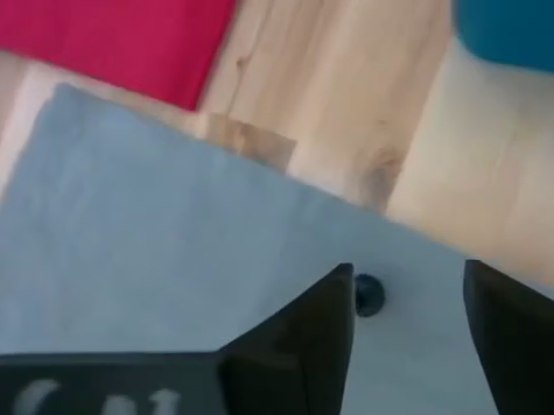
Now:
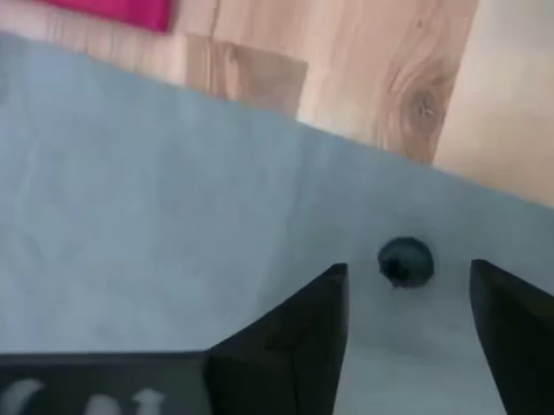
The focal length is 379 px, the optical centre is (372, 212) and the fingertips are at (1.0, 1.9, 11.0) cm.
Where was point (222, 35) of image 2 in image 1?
[235, 116]
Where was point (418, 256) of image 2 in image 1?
[375, 289]
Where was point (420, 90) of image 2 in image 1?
[378, 168]
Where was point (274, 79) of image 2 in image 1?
[270, 151]
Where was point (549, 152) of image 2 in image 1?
[474, 218]
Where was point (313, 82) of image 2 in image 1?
[301, 154]
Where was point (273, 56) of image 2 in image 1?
[272, 135]
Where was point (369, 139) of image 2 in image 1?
[338, 198]
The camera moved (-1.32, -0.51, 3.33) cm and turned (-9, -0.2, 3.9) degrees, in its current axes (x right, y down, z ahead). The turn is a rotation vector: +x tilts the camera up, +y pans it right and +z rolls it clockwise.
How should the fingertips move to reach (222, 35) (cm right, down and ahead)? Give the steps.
Match in image 1: (235, 116)
Lens distortion: small
Without the rotation = (235, 116) rotated by (9, 0.2, -3.9) degrees = (221, 60)
Parallax in y = 60 - 35 = 25 px
Pixels from centre = 60 - 212 = -152 px
Depth = (focal length * move down - pixels from centre * move ahead) / parallax = (379 * (-0.51) - (-152) * 3.33) / 25 = (-193.29 - (-506.16)) / 25 = 312.87 / 25 = 12.5 cm
Right of the camera = (x - centre x) * depth / focal length = (222 - 372) * 12.5 / 379 = -4.9 cm
Down from the camera = (y - centre y) * depth / focal length = (35 - 212) * 12.5 / 379 = -5.8 cm
From the fingertips = (right, down, depth) - fingertips = (-4.9, -5.8, 12.5) - (1.0, 1.9, 11.0) = (-5.9, -7.7, 1.5) cm
Would the fingertips close on that exact spot? no
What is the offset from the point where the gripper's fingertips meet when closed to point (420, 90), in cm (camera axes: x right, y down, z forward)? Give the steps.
Match in image 1: (378, 168)
Lens distortion: small
Without the rotation = (378, 168) rotated by (9, 0.2, -3.9) degrees = (374, 106)
Parallax in x = 374 - 420 = -46 px
Pixels from centre = 374 - 372 = 2 px
Depth = (focal length * move right - pixels from centre * move ahead) / parallax = (379 * (-1.32) - 2 * 3.33) / (-46) = (-500.28 - 6.66) / (-46) = -506.94 / (-46) = 11.0 cm
Right of the camera = (x - centre x) * depth / focal length = (420 - 372) * 11.0 / 379 = 1.4 cm
Down from the camera = (y - centre y) * depth / focal length = (90 - 212) * 11.0 / 379 = -3.5 cm
From the fingertips = (right, down, depth) - fingertips = (1.4, -3.5, 11.0) - (1.0, 1.9, 11.0) = (0.4, -5.4, 0.0) cm
Would the fingertips close on that exact spot? no
